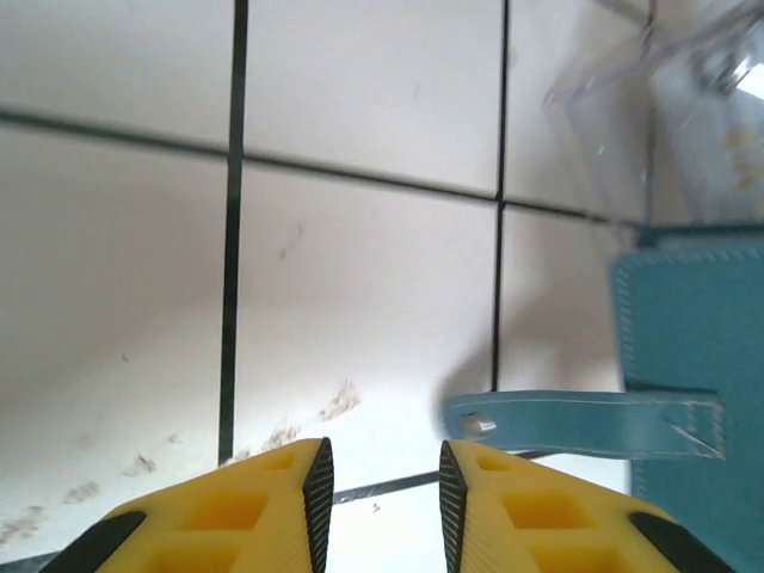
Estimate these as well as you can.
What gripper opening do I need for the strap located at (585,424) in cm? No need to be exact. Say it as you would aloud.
Two centimetres.
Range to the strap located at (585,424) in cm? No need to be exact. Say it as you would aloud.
Fifteen centimetres.
